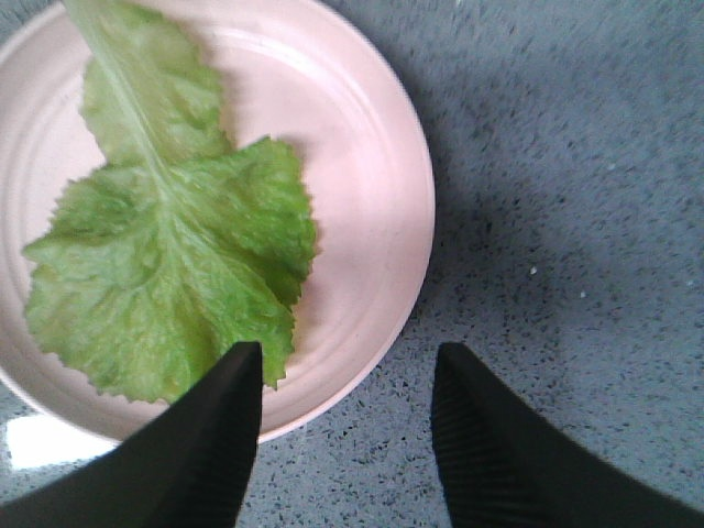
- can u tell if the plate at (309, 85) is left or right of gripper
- Hmm, left.
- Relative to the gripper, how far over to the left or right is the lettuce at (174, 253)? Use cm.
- 7.0 centimeters to the left, roughly.
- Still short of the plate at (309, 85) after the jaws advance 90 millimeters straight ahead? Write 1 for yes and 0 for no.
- 1
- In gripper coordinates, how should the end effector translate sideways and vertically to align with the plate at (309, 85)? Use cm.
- Move the gripper 1.6 centimeters to the left and 5.1 centimeters up.
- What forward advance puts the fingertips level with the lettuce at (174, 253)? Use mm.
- 106 millimeters or so.
